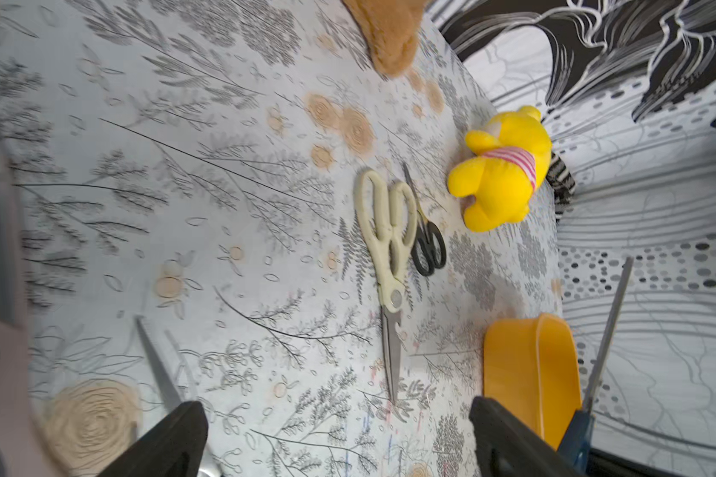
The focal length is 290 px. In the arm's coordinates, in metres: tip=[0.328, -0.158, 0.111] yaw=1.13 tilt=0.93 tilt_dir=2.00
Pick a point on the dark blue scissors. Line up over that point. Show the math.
Dark blue scissors: pixel (428, 245)
Spot straight below the gripper: (221, 366)
Gap right in the picture ≈ 0.211 m
Gap up in the picture ≈ 0.093 m
Picture right, in the arm's axes = (cos(yaw), sin(yaw)) = (cos(1.13), sin(1.13)) = (0.427, 0.904)
Picture up, in the arm's axes = (-sin(yaw), cos(yaw)) = (-0.904, 0.427)
Move = gap right × picture right + gap up × picture up = 0.211 × (0.427, 0.904) + 0.093 × (-0.904, 0.427) = (0.006, 0.230) m
New position = tip + move = (0.328, -0.158) + (0.006, 0.230) = (0.334, 0.072) m
Length of the move = √(0.006² + 0.230²) = 0.230 m
Lined up before the move (within 0.02 m)? 0.230 ≥ 0.02, so no
